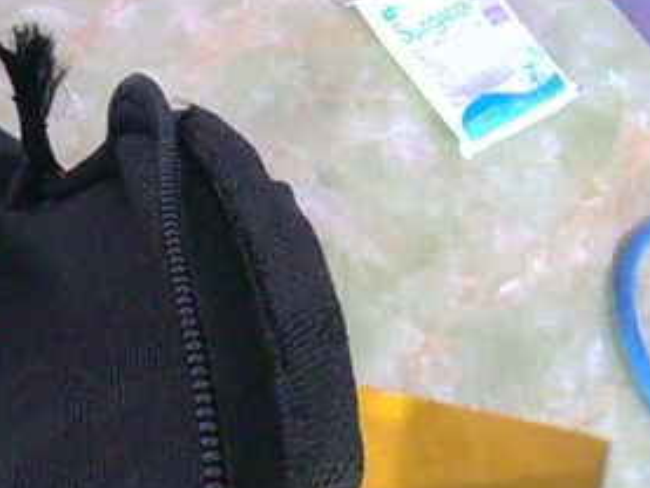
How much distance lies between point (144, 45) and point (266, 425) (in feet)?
1.206

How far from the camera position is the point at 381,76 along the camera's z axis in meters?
0.496

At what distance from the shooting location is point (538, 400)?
44.0 centimetres

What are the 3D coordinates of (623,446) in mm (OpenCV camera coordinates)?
(140, 96, 447)

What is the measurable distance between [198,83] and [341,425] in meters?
0.357

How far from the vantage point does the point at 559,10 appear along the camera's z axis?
0.581m

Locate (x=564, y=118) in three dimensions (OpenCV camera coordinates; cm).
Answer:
(12.9, -6.7, 53.9)

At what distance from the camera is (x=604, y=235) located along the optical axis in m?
0.509

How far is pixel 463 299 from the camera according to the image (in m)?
0.450

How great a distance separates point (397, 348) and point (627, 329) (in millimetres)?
129

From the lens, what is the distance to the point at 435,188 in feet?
1.560

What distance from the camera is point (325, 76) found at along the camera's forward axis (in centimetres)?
48.0

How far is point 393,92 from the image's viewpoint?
19.43 inches

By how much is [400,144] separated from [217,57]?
10.0cm

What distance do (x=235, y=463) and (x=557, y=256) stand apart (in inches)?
16.08

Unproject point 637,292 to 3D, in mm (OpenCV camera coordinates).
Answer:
(159, 26, 499)

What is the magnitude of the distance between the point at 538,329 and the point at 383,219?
92mm

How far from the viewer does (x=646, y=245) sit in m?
0.517
